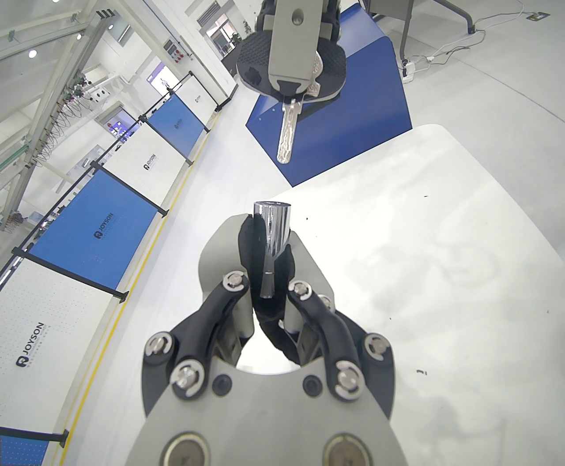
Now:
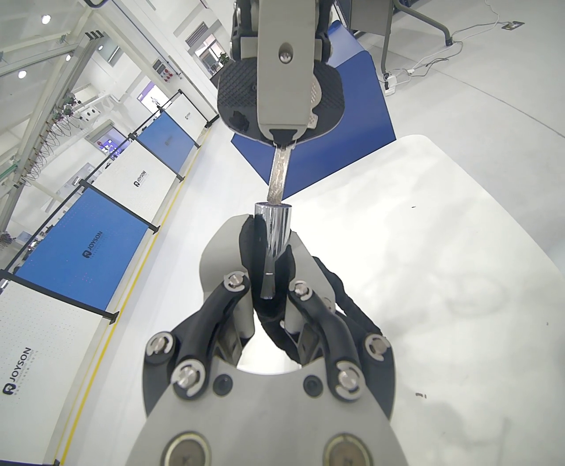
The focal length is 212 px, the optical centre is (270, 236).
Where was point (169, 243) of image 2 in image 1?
[177, 227]
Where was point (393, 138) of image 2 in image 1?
[410, 127]
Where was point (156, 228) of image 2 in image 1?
[165, 212]
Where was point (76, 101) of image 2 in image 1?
[86, 82]
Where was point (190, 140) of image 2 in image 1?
[200, 124]
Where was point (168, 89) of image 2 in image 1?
[178, 71]
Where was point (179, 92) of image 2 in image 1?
[190, 73]
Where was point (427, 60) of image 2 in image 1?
[448, 47]
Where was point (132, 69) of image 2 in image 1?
[142, 50]
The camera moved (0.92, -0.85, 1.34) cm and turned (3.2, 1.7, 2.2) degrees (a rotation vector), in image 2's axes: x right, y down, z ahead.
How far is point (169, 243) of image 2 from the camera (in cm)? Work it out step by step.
Same point in image 1: (177, 227)
Lens distortion: small
Without the rotation = (177, 227) rotated by (-3.2, -1.7, -2.2) degrees = (169, 243)
Shift in x = 169 - 169 = 0 px, too small to triangulate
Depth: about 279.6 cm
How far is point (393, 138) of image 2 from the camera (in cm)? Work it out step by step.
Same point in image 1: (410, 127)
Lens distortion: too large to triangulate
Depth: about 57.1 cm
